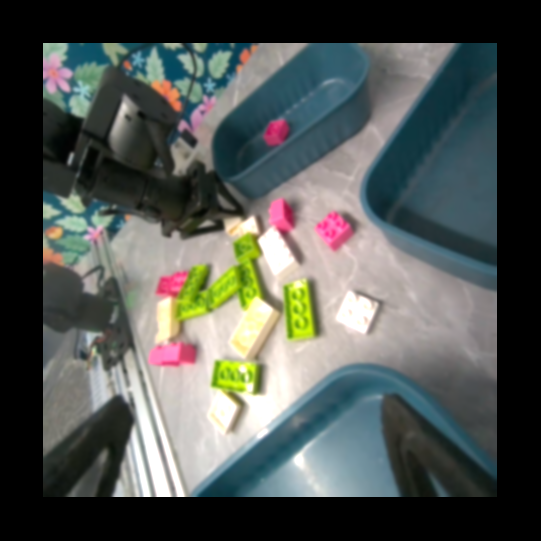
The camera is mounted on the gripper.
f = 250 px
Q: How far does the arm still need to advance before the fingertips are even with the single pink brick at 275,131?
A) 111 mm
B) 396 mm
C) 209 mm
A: B) 396 mm
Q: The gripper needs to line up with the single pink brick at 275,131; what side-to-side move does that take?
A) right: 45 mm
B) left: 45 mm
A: A) right: 45 mm
